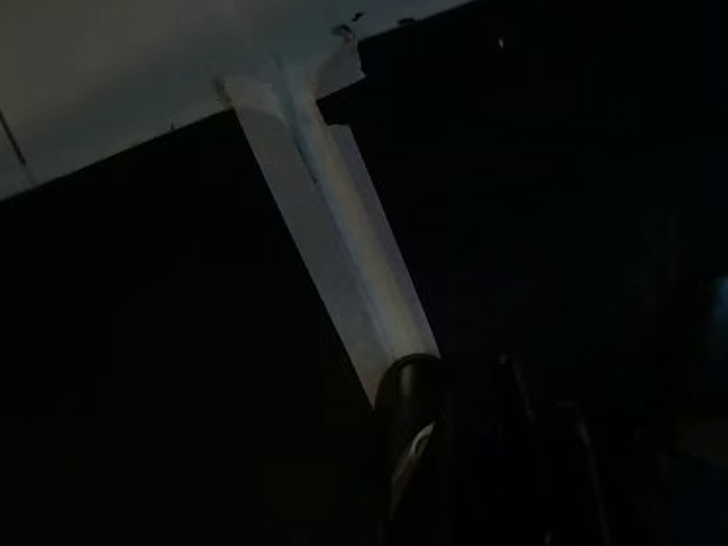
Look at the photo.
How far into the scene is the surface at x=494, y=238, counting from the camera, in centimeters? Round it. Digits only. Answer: 67
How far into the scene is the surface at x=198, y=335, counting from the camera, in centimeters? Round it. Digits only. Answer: 67
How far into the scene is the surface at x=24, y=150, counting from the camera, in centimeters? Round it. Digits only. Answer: 66
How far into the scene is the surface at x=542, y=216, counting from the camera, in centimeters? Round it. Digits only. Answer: 67
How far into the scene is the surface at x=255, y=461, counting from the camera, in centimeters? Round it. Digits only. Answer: 69
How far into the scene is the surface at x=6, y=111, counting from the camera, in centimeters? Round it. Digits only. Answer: 66
